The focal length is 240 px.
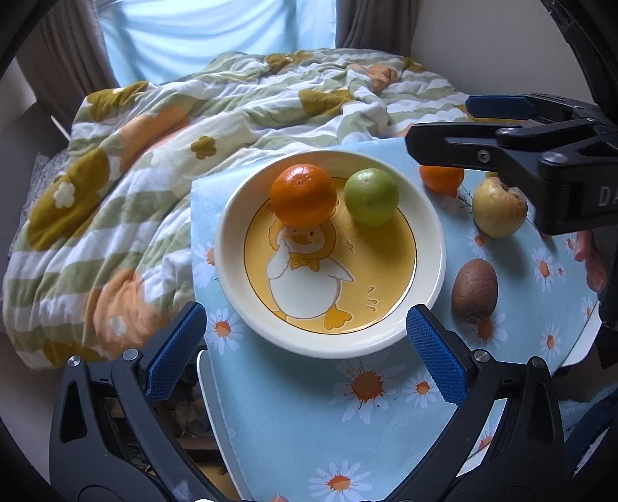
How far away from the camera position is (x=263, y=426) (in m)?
0.145

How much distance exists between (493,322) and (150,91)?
96.9 cm

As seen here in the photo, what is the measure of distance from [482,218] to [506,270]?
0.072m

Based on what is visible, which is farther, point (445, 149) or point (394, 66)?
point (394, 66)

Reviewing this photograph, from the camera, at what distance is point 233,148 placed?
56.2 centimetres

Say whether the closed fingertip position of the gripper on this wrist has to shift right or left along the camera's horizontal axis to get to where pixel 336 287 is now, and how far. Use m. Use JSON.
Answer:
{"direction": "right", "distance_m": 0.025}

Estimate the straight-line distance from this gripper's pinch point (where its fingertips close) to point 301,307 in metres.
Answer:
0.065

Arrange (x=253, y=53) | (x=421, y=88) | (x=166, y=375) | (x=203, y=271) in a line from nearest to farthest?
(x=166, y=375)
(x=203, y=271)
(x=421, y=88)
(x=253, y=53)

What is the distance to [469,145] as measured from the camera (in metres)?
0.068

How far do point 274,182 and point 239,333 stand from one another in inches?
5.27

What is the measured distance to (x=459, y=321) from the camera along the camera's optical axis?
0.183 metres

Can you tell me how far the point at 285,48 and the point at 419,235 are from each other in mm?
1443

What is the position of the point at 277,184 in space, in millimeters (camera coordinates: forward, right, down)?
(200, -25, -44)

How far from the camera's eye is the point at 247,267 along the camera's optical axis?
20.6cm

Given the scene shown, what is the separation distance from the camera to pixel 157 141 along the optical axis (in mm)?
539

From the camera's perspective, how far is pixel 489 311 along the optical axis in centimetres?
15.7

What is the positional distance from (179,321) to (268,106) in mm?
650

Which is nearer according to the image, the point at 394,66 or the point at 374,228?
the point at 374,228

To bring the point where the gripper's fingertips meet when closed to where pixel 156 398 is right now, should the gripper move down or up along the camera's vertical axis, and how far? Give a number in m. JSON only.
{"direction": "down", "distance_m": 0.020}

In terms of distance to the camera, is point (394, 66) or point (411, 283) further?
point (394, 66)

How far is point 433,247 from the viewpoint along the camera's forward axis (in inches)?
7.54

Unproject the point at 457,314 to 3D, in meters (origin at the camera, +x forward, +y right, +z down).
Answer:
(0.177, 0.136, 0.071)

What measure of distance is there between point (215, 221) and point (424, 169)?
0.788 ft

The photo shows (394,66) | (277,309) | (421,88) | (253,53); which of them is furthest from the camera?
(253,53)

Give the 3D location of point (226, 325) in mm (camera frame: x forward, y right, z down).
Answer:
(188, -70, 78)

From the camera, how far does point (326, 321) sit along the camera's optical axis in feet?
0.604

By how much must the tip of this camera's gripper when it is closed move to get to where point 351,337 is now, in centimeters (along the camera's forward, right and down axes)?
(3.8, 3.4, 4.3)
